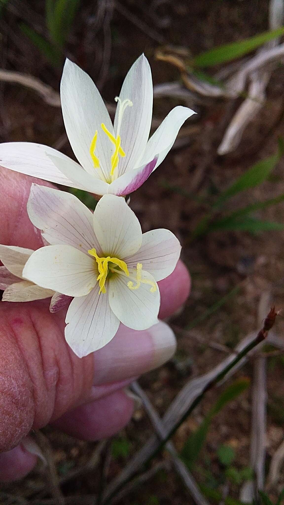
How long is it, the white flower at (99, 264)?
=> The physical length of the white flower at (99, 264) comes to roughly 0.043 meters.
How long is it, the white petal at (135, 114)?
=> The physical length of the white petal at (135, 114) comes to roughly 0.030 meters.
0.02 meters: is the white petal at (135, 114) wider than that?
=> nope
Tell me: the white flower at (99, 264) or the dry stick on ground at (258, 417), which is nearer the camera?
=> Of the white flower at (99, 264) and the dry stick on ground at (258, 417), nearest the camera position is the white flower.
